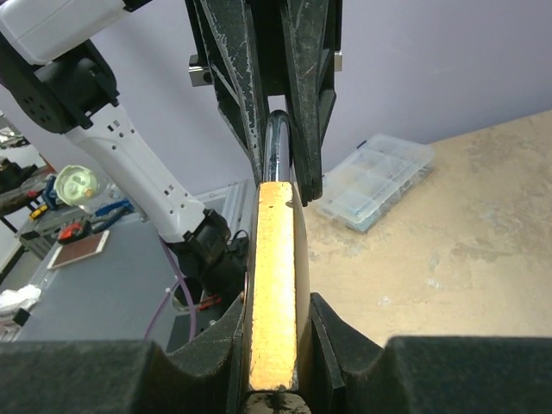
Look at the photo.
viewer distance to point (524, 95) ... 68.5 centimeters
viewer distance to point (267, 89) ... 15.4 centimeters
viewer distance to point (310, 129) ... 13.9 centimeters
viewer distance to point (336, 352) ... 7.9 centimeters
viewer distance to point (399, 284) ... 52.1 centimeters
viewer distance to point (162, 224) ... 52.0 centimeters
